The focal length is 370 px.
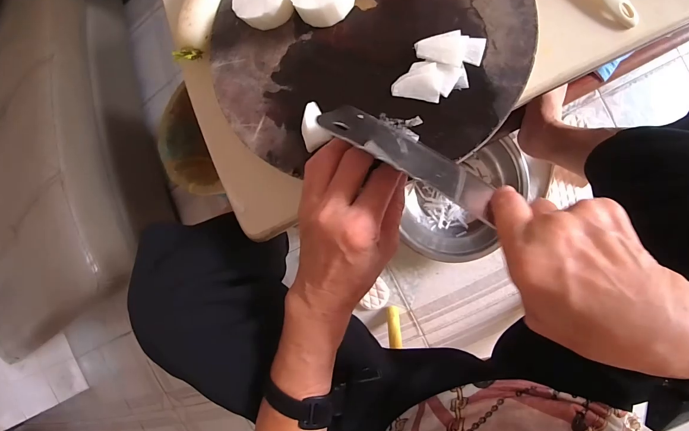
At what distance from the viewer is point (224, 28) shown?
0.326 m

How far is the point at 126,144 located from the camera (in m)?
0.819

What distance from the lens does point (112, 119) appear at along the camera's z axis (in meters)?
0.802

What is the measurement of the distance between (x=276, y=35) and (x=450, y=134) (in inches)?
7.29

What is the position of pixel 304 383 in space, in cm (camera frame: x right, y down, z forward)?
(-3.6, 13.9, 28.0)

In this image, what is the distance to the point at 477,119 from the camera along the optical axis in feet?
0.862

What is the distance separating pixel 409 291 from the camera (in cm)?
79.6

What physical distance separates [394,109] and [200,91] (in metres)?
0.236

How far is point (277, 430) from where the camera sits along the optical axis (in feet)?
0.924

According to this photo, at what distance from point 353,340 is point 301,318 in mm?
171

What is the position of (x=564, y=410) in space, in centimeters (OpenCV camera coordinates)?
(20.4, 18.9, 26.6)

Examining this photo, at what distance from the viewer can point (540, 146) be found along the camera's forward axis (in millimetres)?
525

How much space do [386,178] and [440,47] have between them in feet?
0.378

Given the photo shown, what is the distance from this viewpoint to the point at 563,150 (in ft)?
1.540

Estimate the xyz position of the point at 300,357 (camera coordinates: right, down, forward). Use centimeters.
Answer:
(-3.7, 11.4, 27.9)

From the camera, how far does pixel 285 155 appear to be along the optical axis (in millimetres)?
308
